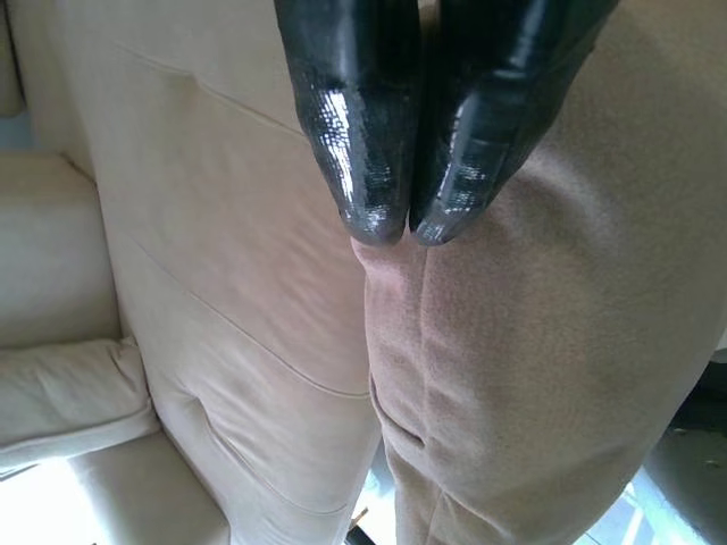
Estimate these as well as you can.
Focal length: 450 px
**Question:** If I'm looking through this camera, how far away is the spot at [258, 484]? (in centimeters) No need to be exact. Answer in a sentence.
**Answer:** It's 75 centimetres away.

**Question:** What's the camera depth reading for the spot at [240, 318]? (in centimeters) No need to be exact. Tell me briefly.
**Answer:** Maybe 58 centimetres.

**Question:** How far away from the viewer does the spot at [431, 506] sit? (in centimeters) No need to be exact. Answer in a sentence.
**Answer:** The depth is 19 centimetres.

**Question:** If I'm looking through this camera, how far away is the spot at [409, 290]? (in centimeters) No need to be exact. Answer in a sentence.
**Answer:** The camera is 12 centimetres from the spot at [409, 290].

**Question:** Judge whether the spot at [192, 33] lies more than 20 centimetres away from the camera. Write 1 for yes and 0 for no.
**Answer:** 1

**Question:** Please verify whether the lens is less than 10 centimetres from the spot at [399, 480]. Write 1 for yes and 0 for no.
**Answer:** 0

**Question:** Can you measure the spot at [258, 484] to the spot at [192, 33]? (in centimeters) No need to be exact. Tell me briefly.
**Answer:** Close to 65 centimetres.

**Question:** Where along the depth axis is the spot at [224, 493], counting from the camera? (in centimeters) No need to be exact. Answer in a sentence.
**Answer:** It's about 85 centimetres away.

